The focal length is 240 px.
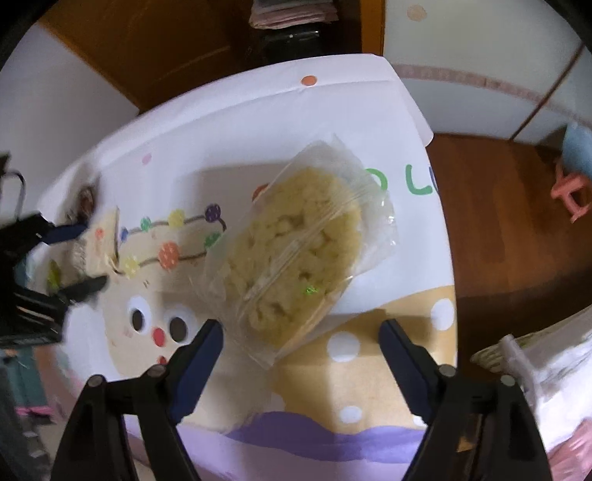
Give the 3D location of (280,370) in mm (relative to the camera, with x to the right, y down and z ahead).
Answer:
(-9, 74, 121)

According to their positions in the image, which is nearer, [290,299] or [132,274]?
[290,299]

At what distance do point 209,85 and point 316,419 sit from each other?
28.3cm

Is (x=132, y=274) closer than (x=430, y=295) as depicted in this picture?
No

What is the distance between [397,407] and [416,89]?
82.5 cm

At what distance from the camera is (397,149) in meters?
0.133

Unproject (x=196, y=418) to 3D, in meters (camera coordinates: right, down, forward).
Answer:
(-0.073, 0.126, 0.124)

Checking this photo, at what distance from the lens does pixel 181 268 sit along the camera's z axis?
0.147 metres

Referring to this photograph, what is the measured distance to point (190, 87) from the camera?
110.3 cm

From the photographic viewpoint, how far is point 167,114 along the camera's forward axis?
0.187m

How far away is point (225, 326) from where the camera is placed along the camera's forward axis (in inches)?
4.94

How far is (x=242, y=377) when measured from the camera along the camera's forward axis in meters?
0.124

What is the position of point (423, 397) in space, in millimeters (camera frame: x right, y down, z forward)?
(44, 52, 59)

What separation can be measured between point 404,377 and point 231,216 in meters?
0.130

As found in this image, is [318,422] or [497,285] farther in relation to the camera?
[497,285]

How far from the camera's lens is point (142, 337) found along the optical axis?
0.145 m

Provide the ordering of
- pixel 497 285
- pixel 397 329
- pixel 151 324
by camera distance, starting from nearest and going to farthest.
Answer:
pixel 397 329
pixel 151 324
pixel 497 285

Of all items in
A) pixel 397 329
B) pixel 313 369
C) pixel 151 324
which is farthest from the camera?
pixel 151 324

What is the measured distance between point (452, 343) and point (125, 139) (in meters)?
0.343

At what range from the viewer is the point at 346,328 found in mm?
119

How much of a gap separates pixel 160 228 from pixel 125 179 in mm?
85

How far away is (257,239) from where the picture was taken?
0.110 metres

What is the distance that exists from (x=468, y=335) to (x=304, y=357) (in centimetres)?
84.5
